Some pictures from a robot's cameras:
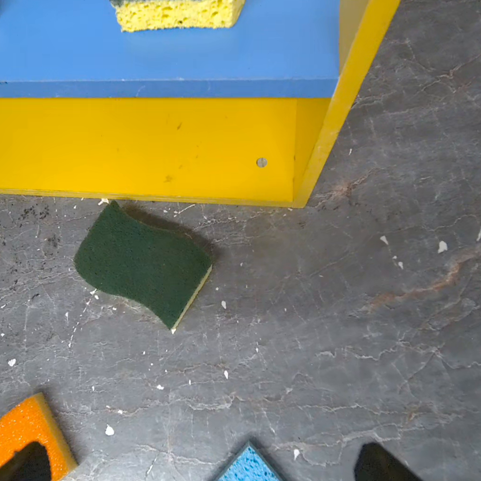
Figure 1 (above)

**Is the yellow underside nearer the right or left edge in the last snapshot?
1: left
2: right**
1

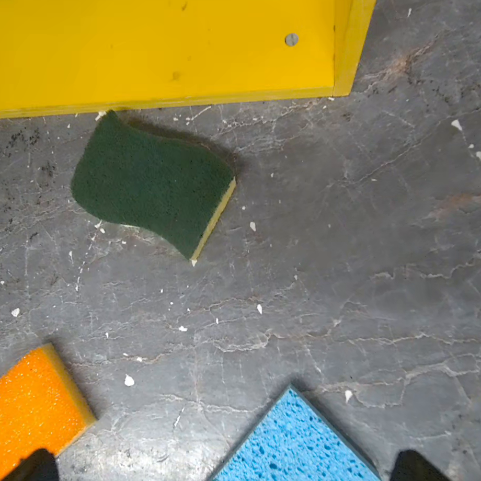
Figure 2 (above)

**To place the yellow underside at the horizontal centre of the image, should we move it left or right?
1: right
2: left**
1

